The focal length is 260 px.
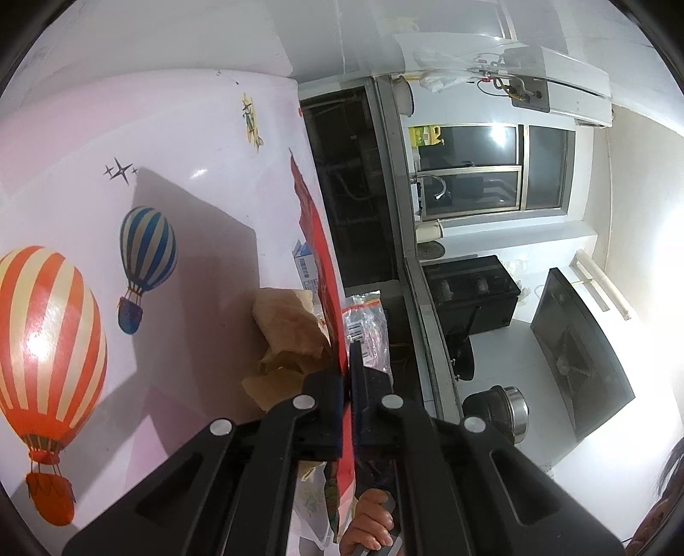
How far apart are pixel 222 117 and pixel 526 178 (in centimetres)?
238.2

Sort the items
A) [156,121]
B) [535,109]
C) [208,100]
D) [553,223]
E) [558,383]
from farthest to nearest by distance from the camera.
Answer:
[553,223], [558,383], [535,109], [208,100], [156,121]

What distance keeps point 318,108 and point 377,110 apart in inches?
21.40

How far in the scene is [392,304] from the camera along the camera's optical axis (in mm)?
1311

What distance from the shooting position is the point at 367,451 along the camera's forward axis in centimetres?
6.8

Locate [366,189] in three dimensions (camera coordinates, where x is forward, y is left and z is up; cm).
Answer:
(147.3, -14.1, 58.2)

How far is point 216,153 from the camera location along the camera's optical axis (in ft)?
0.545

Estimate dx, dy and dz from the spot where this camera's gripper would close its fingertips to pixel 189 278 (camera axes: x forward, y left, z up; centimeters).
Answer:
(0.3, 8.8, 4.0)

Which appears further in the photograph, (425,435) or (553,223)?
(553,223)

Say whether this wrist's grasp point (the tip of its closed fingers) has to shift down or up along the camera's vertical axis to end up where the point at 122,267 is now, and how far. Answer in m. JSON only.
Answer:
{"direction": "up", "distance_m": 0.044}

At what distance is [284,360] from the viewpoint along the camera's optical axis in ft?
0.594

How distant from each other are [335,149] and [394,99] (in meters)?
0.611

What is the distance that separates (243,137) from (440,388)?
89.1cm

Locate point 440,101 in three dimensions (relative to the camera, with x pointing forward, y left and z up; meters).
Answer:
(1.285, -0.629, 1.195)

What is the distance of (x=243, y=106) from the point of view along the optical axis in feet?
0.699

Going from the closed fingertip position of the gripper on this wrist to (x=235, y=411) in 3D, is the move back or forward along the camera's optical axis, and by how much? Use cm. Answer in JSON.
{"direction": "forward", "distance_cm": 2.2}

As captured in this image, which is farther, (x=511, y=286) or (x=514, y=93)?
(x=511, y=286)

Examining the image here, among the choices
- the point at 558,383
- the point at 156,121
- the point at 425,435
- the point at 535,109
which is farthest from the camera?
the point at 558,383

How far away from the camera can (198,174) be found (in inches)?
5.71

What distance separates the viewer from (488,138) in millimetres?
1533

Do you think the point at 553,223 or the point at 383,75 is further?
the point at 553,223

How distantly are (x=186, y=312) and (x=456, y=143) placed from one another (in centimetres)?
202.8

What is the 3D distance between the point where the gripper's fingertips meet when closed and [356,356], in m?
0.023

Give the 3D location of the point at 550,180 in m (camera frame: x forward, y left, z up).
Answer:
(1.662, -1.872, 0.969)

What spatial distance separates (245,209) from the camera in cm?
21.4

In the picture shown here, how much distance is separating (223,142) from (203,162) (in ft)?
0.137

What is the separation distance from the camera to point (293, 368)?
7.28 inches
